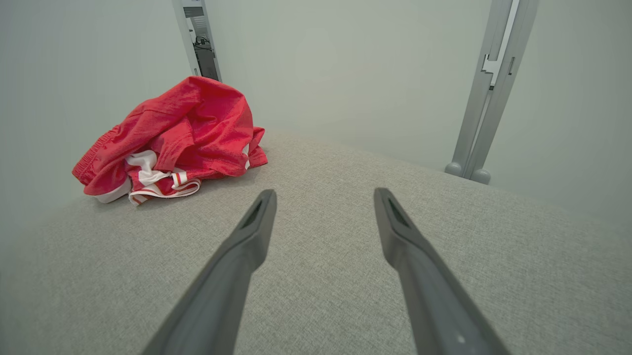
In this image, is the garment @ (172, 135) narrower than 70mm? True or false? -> False.
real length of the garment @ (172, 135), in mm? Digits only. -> 241
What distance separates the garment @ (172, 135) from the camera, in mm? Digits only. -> 315
